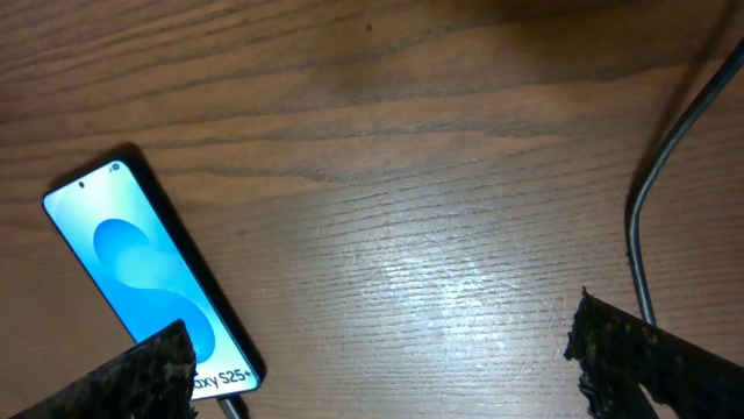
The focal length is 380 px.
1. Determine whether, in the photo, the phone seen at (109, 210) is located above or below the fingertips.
Above.
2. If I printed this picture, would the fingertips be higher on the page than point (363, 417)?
Yes.
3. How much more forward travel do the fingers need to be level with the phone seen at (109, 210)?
11.4 cm.
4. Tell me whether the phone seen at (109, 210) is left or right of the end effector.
Left.
